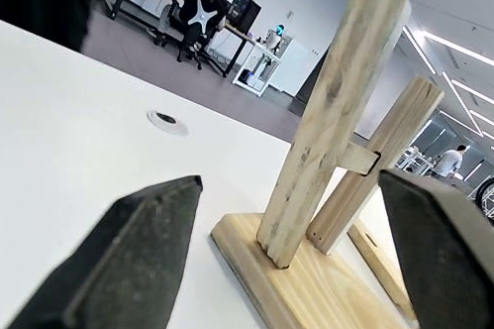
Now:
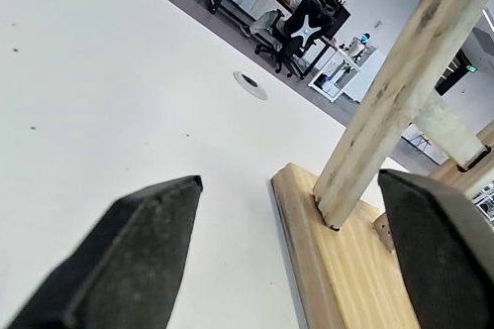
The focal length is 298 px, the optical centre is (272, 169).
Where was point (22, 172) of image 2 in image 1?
out of view
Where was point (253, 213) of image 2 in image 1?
[192, 280]
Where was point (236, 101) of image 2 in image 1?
[155, 147]
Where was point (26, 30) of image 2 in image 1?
out of view
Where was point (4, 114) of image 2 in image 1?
out of view
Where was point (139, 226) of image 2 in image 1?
on the gripper
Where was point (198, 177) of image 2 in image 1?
on the gripper
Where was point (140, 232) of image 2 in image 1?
on the gripper
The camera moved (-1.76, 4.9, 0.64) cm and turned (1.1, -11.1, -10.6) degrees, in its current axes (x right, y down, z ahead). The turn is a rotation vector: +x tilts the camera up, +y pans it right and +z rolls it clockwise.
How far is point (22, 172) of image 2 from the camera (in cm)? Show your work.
In image 1: out of view, so can't triangulate
Estimated depth ≈ 14.1 cm
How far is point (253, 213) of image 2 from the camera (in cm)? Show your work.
In image 1: (192, 280)
Lens distortion: small
Corrected for the turn = (192, 280) rotated by (-1.1, 11.1, 10.6) degrees = (232, 271)
Shift in y = 271 - 213 = 58 px
Pixels from centre = 271 - 169 = 102 px
Depth = (focal length × move down - pixels from centre × move ahead) / shift = (298 × 4.9 - 102 × 0.64) / 58 = (1460.2 - 65.28) / 58 = 1394.92 / 58 = 24.1 cm
